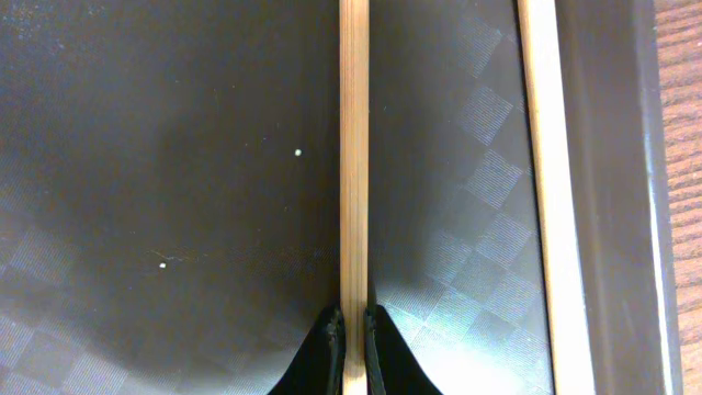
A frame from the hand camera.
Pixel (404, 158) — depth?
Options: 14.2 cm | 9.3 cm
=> 9.3 cm
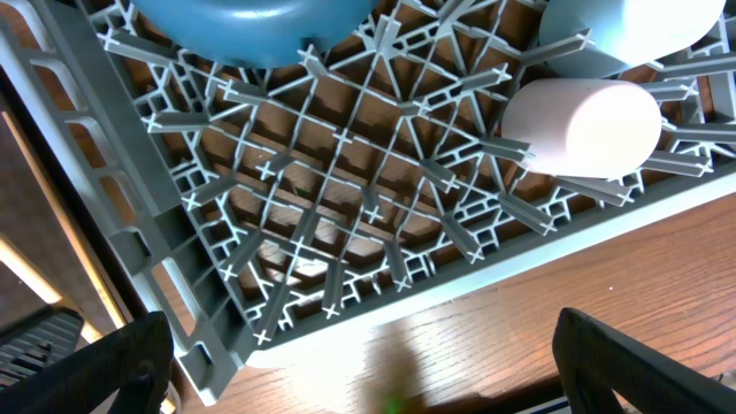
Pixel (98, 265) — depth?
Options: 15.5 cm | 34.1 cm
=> 34.1 cm
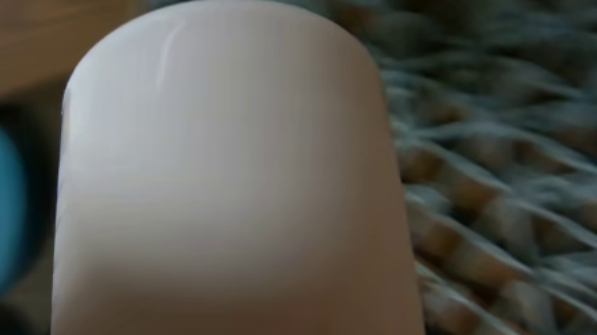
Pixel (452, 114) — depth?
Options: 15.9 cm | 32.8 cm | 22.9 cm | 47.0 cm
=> 32.8 cm
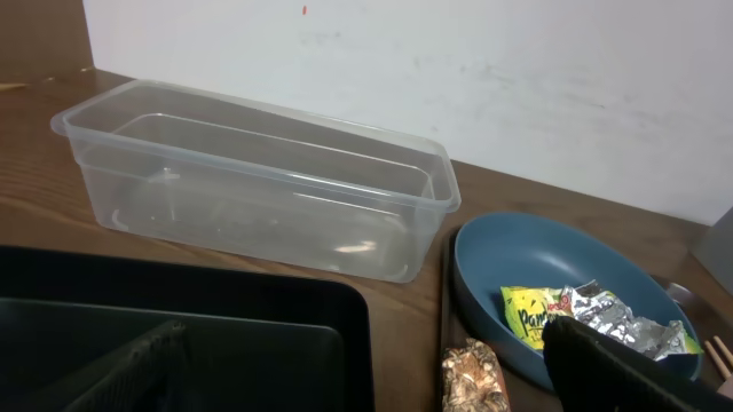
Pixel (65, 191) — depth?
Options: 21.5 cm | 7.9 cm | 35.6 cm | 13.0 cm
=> 35.6 cm
